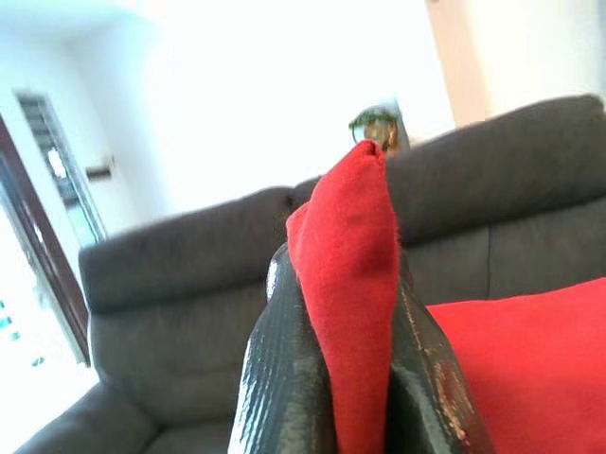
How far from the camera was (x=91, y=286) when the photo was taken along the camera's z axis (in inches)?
39.59

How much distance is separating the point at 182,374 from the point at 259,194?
464mm

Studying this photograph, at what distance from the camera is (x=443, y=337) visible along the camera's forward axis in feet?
0.203

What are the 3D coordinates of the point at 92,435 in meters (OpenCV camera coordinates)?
(-0.476, 0.470, 0.851)

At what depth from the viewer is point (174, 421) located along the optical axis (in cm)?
90.4

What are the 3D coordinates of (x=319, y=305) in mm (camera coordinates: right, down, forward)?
(2, 12, 58)

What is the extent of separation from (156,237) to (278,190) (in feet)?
1.065

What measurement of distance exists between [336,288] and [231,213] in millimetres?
856

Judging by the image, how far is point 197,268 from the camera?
90.6cm

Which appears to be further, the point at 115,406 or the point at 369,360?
the point at 115,406

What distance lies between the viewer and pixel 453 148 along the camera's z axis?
80.4 cm

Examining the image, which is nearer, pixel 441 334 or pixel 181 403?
pixel 441 334

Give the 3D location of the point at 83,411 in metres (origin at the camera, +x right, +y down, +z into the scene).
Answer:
(-0.526, 0.443, 0.903)

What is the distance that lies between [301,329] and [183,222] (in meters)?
0.919

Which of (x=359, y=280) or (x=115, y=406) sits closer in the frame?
(x=359, y=280)

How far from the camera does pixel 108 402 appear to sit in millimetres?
928

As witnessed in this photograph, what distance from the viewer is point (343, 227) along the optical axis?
0.194 feet

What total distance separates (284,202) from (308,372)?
2.718 feet

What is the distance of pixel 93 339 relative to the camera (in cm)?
102.3

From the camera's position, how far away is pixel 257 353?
6.1 cm
